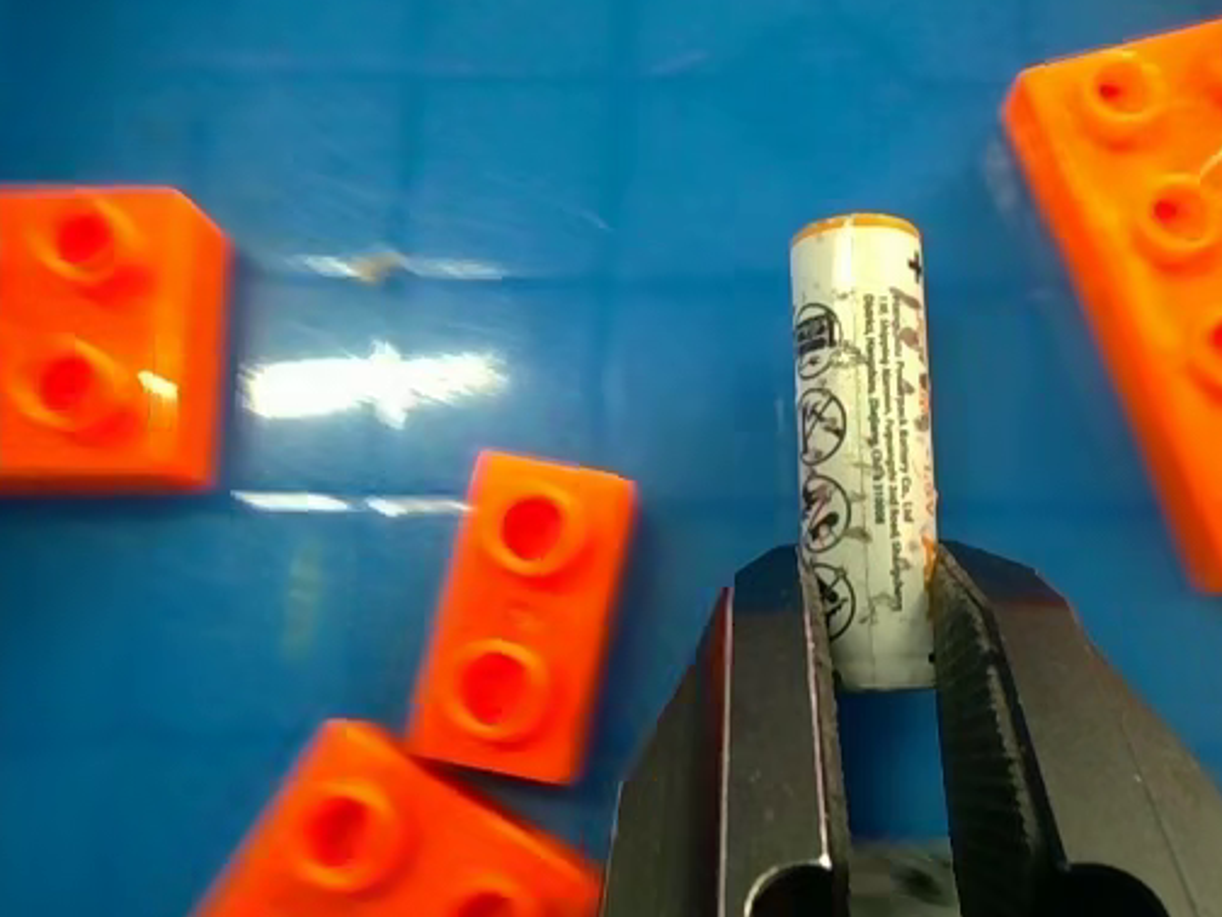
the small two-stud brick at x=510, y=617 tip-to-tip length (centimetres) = 3.1
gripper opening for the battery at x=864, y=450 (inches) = 0.5
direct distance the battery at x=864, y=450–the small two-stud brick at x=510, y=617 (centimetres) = 3.9
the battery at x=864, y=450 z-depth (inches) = 3.7
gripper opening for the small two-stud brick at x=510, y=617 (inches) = 0.7
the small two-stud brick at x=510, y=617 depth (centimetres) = 9.4
